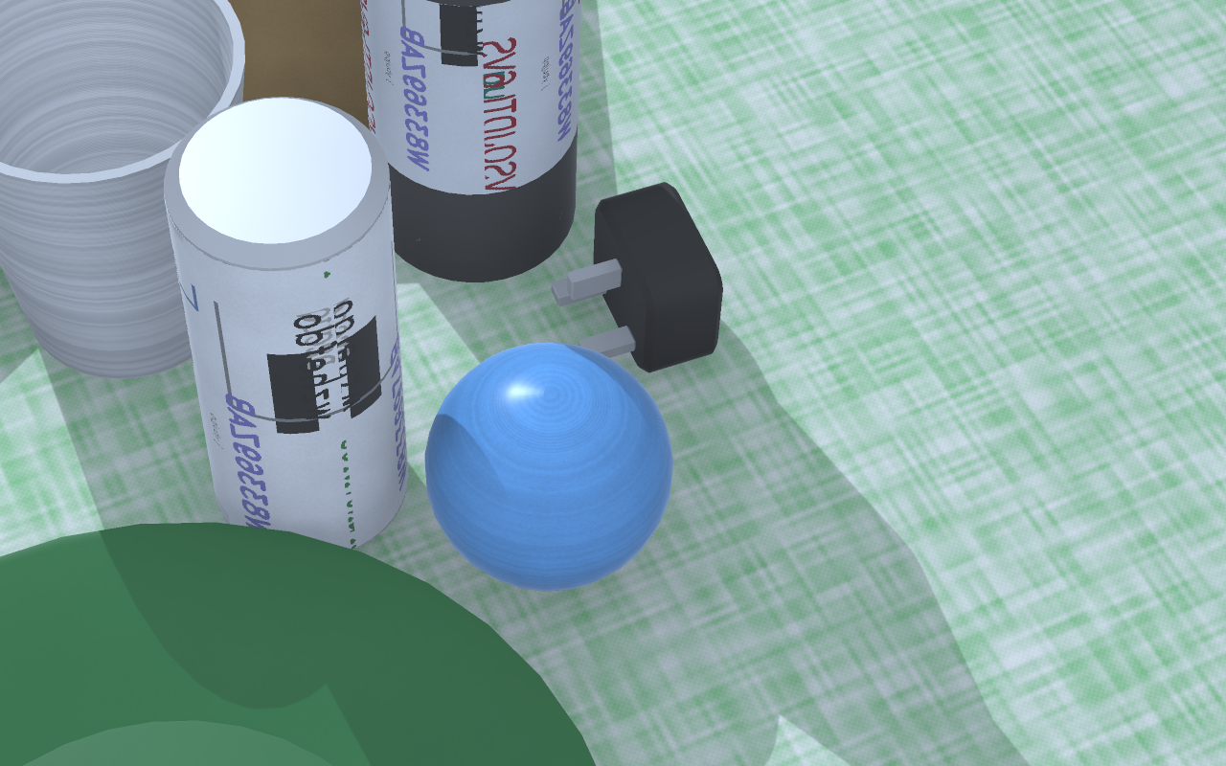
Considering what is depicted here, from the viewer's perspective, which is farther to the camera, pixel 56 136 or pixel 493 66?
pixel 56 136

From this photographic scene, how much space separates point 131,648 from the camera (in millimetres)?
673

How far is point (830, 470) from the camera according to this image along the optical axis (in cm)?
72.5

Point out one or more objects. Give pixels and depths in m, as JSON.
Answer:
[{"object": "can", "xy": [292, 316], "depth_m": 0.612}, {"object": "cup", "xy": [96, 119], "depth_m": 0.737}]

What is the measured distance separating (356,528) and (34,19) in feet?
0.538

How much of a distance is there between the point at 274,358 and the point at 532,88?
122mm

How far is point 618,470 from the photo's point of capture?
65.7 centimetres

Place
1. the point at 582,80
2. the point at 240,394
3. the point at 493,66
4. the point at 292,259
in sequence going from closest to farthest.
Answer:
the point at 292,259 → the point at 240,394 → the point at 493,66 → the point at 582,80

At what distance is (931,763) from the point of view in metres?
0.672

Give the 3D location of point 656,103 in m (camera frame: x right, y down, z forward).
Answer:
(0.013, -0.086, 0.804)

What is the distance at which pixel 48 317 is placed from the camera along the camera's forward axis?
71.4 centimetres

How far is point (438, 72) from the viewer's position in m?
0.689

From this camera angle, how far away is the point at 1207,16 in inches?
32.79

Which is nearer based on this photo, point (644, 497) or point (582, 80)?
point (644, 497)

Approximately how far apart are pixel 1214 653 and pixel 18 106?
1.176 ft

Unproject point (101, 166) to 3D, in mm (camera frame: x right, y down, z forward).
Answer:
(-148, -63, 749)

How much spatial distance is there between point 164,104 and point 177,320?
6.2cm

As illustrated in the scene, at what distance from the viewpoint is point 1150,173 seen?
79.3cm
